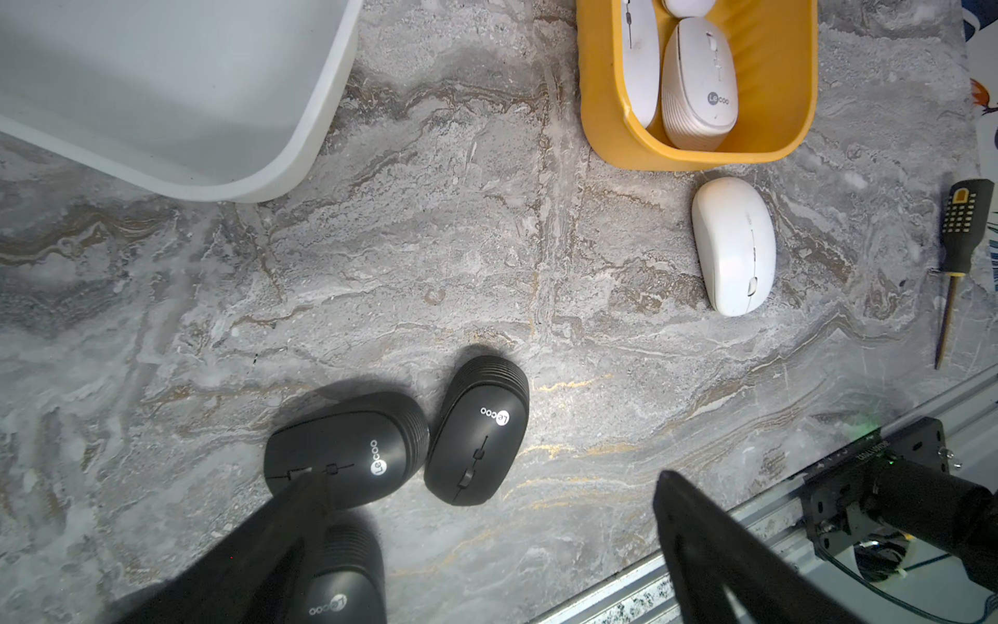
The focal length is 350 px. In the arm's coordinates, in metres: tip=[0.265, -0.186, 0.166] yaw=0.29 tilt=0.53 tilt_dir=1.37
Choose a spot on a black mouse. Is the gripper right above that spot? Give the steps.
Black mouse: pixel (486, 401)
Spot straight below the gripper: (434, 375)
Error right in the picture ≈ 0.030 m
Error up in the picture ≈ -0.011 m
Picture right, in the arm's axes = (cos(yaw), sin(yaw)) = (cos(0.29), sin(0.29)) = (0.958, 0.286)
Picture up, in the arm's axes = (-sin(yaw), cos(yaw)) = (-0.286, 0.958)
Move = error right * picture right + error up * picture up = 0.030 * (0.958, 0.286) + (-0.011) * (-0.286, 0.958) = (0.032, -0.002) m
New position = tip + move = (0.265, -0.186) + (0.032, -0.002) = (0.297, -0.188) m
Distance to move = sqrt(0.032^2 + (-0.002)^2) = 0.032 m
Lined up (within 0.02 m)? 0.032 >= 0.02, so no
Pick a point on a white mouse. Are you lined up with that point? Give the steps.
White mouse: pixel (733, 224)
Spot straight below the gripper: (434, 375)
Error right in the picture ≈ 0.231 m
Error up in the picture ≈ 0.104 m
Picture right, in the arm's axes = (cos(yaw), sin(yaw)) = (cos(0.29), sin(0.29)) = (0.958, 0.286)
Picture up, in the arm's axes = (-sin(yaw), cos(yaw)) = (-0.286, 0.958)
Move = error right * picture right + error up * picture up = 0.231 * (0.958, 0.286) + 0.104 * (-0.286, 0.958) = (0.192, 0.166) m
New position = tip + move = (0.265, -0.186) + (0.192, 0.166) = (0.457, -0.020) m
Distance to move = sqrt(0.192^2 + 0.166^2) = 0.254 m
Lined up (within 0.02 m)? 0.254 >= 0.02, so no
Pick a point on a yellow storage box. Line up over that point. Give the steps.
Yellow storage box: pixel (771, 29)
Spot straight below the gripper: (434, 375)
Error right in the picture ≈ 0.245 m
Error up in the picture ≈ 0.236 m
Picture right, in the arm's axes = (cos(yaw), sin(yaw)) = (cos(0.29), sin(0.29)) = (0.958, 0.286)
Picture up, in the arm's axes = (-sin(yaw), cos(yaw)) = (-0.286, 0.958)
Move = error right * picture right + error up * picture up = 0.245 * (0.958, 0.286) + 0.236 * (-0.286, 0.958) = (0.167, 0.296) m
New position = tip + move = (0.265, -0.186) + (0.167, 0.296) = (0.432, 0.110) m
Distance to move = sqrt(0.167^2 + 0.296^2) = 0.340 m
Lined up already (within 0.02 m)? 0.340 >= 0.02, so no
